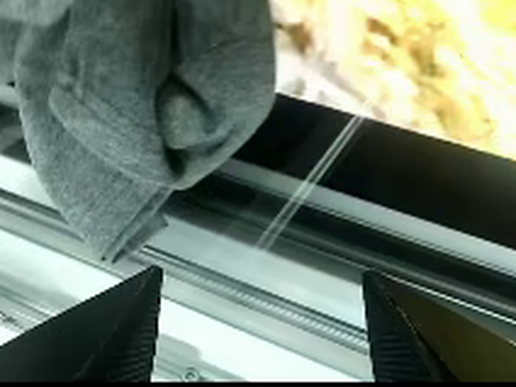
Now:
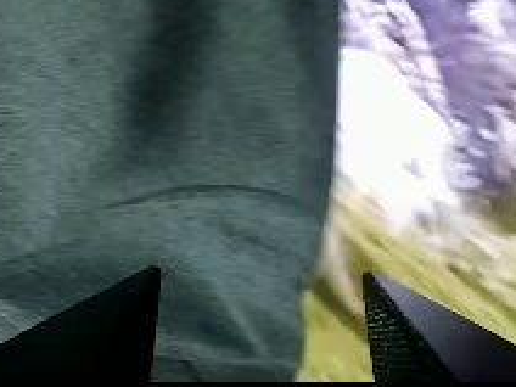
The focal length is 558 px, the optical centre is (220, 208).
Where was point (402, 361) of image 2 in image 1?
on the gripper
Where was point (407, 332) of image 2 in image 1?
on the gripper
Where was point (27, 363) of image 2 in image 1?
on the gripper
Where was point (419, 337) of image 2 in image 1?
on the gripper
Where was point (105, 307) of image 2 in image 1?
on the gripper
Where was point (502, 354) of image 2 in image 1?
on the gripper
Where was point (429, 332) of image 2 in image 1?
on the gripper
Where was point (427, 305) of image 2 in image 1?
on the gripper
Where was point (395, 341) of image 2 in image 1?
on the gripper
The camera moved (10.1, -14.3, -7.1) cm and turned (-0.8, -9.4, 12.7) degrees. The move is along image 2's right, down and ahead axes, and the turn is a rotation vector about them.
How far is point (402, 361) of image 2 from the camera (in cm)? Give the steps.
Same point in image 1: it moves with the camera, so can't triangulate
Estimated depth ≈ 15.0 cm
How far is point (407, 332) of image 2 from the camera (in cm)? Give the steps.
Same point in image 1: it moves with the camera, so can't triangulate
Estimated depth ≈ 14.3 cm
